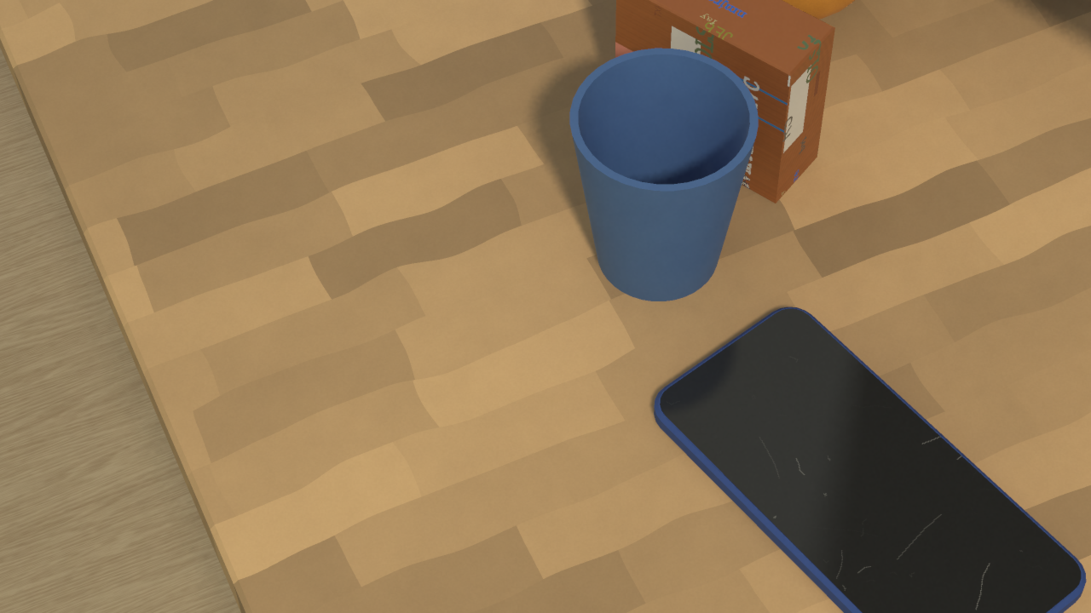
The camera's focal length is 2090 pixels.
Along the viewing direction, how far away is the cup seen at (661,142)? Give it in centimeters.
79 cm
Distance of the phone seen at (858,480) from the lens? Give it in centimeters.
74 cm
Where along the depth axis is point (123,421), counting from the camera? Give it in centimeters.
186 cm
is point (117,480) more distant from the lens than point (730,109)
Yes
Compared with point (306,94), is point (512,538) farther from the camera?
No
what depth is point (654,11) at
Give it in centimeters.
79 cm
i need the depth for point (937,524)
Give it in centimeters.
73 cm
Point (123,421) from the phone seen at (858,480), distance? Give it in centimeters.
123 cm
